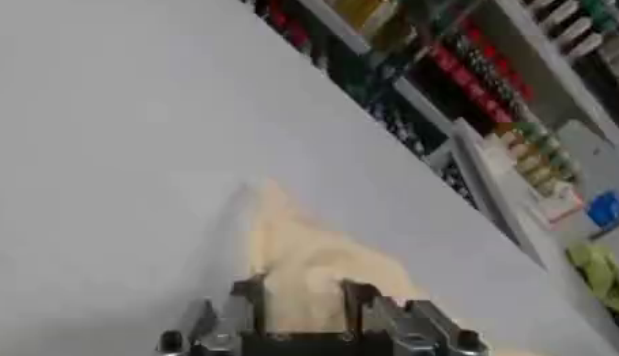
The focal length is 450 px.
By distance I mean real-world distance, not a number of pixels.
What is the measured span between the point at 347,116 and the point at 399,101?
1128 millimetres

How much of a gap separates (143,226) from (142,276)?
27mm

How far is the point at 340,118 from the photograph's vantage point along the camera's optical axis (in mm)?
501

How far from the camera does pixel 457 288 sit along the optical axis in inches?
17.30

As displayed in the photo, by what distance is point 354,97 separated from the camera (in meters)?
1.29

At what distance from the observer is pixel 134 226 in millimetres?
197

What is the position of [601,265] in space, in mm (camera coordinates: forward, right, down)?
(1034, 647, 195)

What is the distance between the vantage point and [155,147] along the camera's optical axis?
9.49 inches

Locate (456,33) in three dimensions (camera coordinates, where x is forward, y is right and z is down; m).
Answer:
(1.341, 0.425, -0.422)

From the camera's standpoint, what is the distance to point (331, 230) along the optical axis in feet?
1.05

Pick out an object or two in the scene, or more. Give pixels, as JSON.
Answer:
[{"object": "shelves", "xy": [482, 21]}]

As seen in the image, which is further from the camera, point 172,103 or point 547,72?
point 547,72

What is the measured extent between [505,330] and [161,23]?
1.418 ft

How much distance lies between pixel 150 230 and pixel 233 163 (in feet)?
0.31

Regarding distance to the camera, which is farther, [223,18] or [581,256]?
[581,256]

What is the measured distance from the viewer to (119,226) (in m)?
0.19

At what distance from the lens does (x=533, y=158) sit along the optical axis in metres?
1.59

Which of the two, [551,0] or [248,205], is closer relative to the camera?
[248,205]
